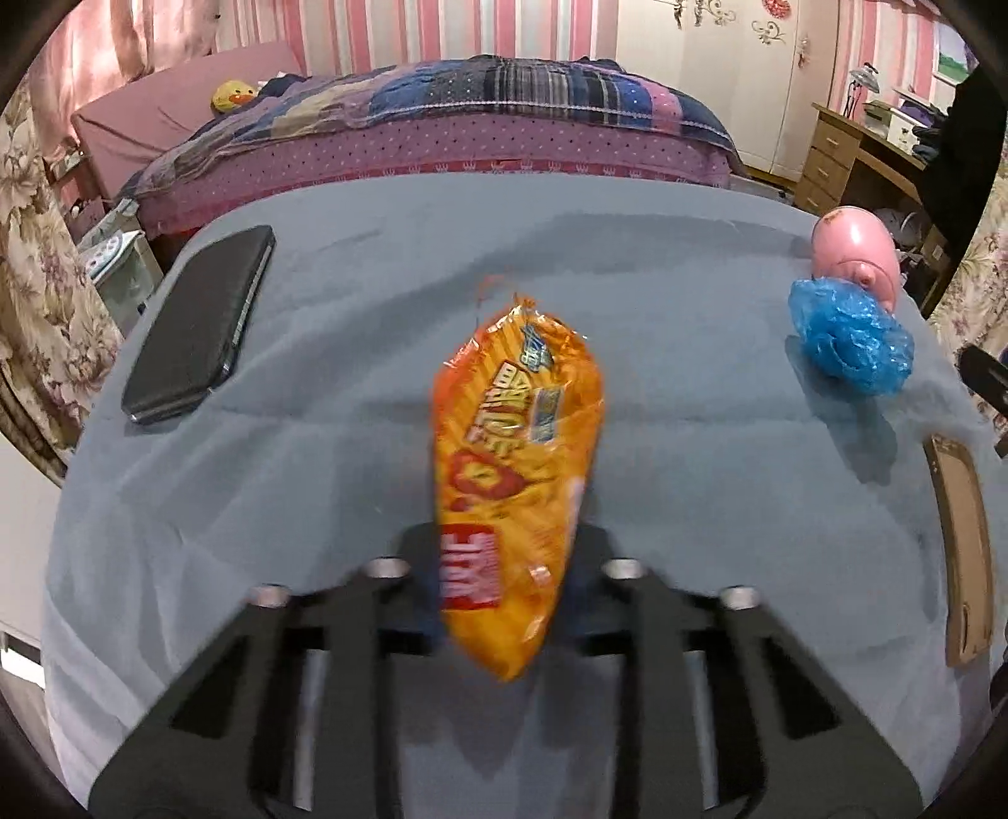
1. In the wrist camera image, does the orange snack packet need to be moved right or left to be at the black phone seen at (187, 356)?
left
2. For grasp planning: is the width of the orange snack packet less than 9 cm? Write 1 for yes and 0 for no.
1
